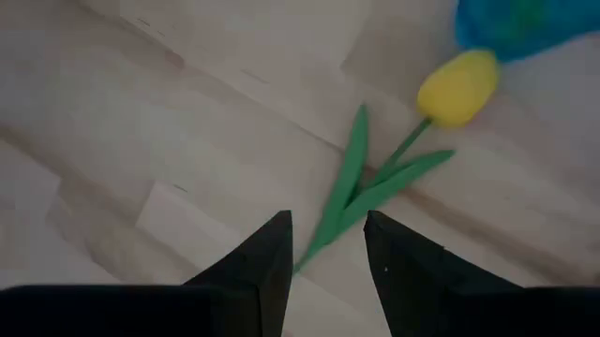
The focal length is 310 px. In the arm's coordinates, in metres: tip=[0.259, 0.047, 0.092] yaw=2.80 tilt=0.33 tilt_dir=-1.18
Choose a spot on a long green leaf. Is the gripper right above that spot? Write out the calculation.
Long green leaf: at (354, 155)
Where the gripper would land: (351, 181)
Gap right in the picture ~ 0.002 m
Gap up in the picture ~ 0.016 m
Picture right, in the arm's axes = (cos(yaw), sin(yaw)) = (cos(2.80), sin(2.80)) = (-0.942, 0.335)
Picture up, in the arm's axes = (-sin(yaw), cos(yaw)) = (-0.335, -0.942)
Move = gap right * picture right + gap up * picture up = 0.002 * (-0.942, 0.335) + 0.016 * (-0.335, -0.942) = (-0.007, -0.014) m
New position = tip + move = (0.259, 0.047) + (-0.007, -0.014) = (0.252, 0.033) m
Length of the move = sqrt((-0.007)**2 + (-0.014)**2) = 0.016 m
Lined up (within 0.02 m)? 0.016 < 0.02, so yes
